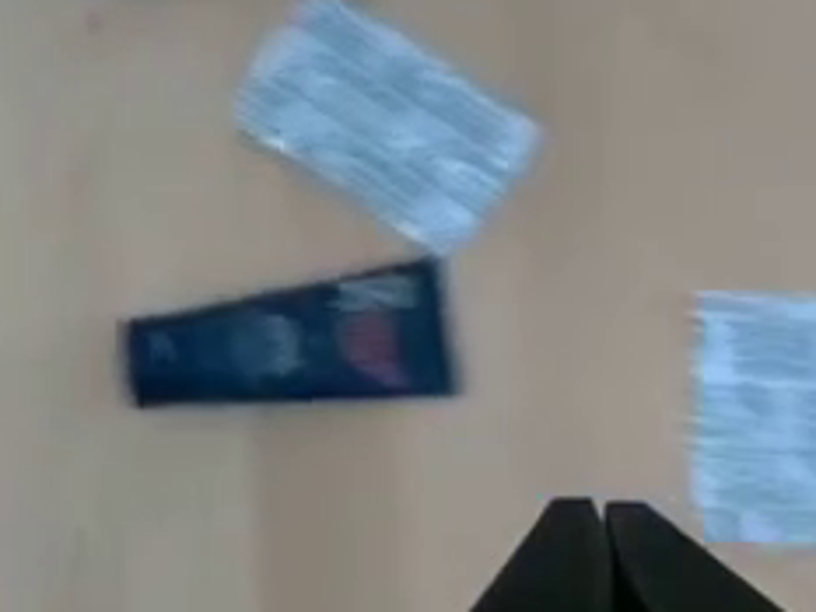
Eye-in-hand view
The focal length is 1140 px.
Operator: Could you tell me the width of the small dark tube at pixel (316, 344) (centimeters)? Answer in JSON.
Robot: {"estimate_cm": 3.4}
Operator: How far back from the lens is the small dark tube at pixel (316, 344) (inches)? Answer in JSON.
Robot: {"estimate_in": 14.1}
